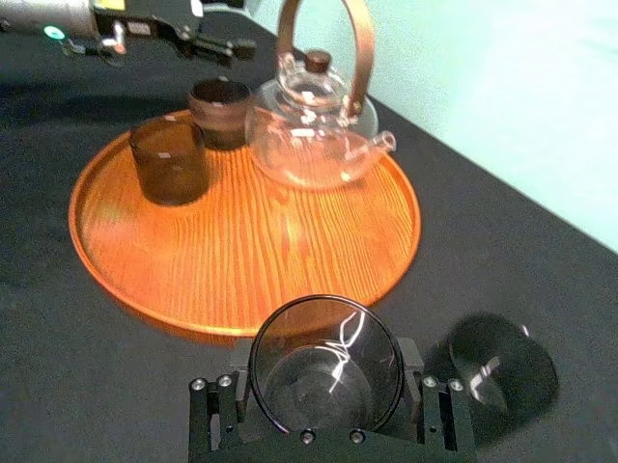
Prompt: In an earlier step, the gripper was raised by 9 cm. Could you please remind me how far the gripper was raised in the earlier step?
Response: The gripper was raised by 9 cm.

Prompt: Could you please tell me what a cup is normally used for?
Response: A cup is normally used for holding a drink.

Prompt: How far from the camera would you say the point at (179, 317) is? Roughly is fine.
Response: 28 cm, roughly.

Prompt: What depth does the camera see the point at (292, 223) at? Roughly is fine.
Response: Depth: 37 cm.

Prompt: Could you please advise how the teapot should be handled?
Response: Gently, by its top handle

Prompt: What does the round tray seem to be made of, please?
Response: Wood, by its visible grain

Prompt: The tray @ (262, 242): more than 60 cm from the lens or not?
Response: Nope.

